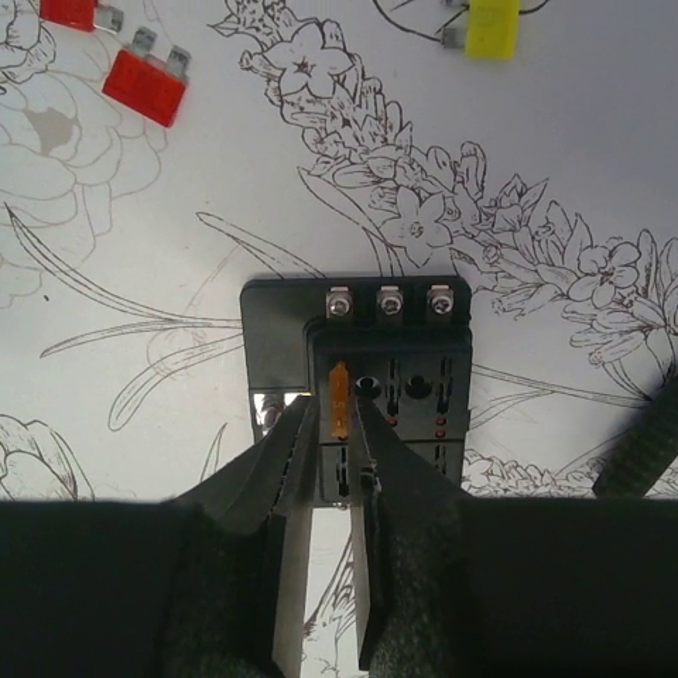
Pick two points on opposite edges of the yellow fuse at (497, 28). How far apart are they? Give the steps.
Real size ~ 1.3 cm
Opposite edges: (467, 27), (516, 30)
Size in pixels = sqrt((516 - 467)**2 + (30 - 27)**2) = 49 px
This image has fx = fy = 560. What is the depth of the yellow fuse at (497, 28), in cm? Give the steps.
Distance = focal length * real size / size in pixels = 560 * 1.3 / 49 = 14.9 cm
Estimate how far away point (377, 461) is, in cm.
9.8
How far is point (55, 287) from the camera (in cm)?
17.2
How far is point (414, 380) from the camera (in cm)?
16.9
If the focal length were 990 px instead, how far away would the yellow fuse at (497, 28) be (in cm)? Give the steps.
Distance = focal length * real size / size in pixels = 990 * 1.3 / 49 = 26.3 cm
